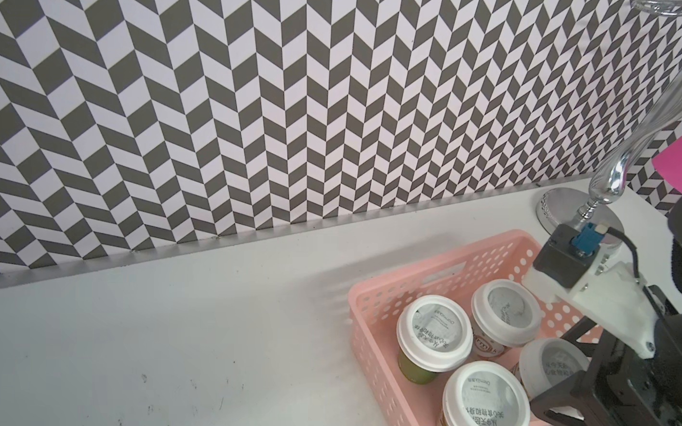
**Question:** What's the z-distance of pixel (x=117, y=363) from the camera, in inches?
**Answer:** Estimated at 13 in.

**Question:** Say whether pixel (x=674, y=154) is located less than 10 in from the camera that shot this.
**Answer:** No.

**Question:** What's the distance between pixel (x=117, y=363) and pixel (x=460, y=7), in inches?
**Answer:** Approximately 20 in.

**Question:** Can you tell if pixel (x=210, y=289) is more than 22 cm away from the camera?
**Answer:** Yes.

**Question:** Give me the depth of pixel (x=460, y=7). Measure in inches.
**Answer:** Looks like 15 in.

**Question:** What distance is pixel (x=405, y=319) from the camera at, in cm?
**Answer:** I'd estimate 30 cm.

